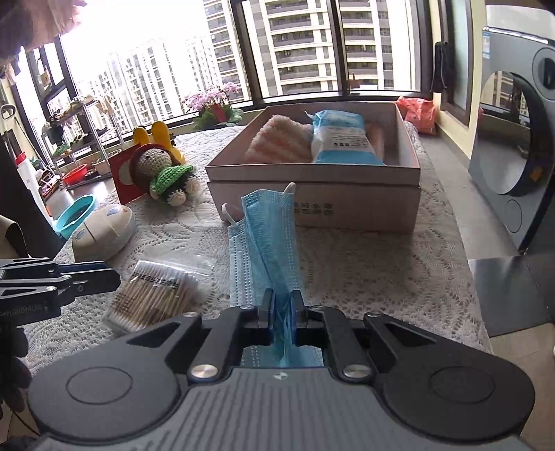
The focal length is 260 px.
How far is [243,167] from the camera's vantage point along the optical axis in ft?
0.737

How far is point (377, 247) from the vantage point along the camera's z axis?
21.6 cm

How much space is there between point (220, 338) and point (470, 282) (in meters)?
0.202

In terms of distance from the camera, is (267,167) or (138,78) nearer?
(267,167)

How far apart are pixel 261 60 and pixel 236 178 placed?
187.0 centimetres

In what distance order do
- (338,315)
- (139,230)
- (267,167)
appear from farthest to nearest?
(139,230)
(267,167)
(338,315)

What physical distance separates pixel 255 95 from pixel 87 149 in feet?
7.085

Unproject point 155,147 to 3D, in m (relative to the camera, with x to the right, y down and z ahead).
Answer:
(-0.192, -0.134, 0.350)

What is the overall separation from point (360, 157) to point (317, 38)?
178.4cm

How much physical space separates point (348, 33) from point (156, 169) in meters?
1.817

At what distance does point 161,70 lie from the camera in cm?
173.7

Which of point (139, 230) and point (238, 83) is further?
point (238, 83)

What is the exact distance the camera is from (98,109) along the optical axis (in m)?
1.769

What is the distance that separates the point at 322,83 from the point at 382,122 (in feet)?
5.595

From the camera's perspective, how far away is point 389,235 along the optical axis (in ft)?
0.730

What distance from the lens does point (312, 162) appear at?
0.294 m

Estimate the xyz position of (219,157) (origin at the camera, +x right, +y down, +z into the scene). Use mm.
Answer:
(-63, -79, 253)

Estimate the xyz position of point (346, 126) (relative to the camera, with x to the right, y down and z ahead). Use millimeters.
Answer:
(75, -122, 271)

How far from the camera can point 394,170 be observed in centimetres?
18.2

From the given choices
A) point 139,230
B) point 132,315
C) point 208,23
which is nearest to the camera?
point 132,315

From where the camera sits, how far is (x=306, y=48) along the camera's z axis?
1518mm

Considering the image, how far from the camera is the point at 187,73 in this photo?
1757mm

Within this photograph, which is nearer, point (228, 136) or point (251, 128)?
point (251, 128)
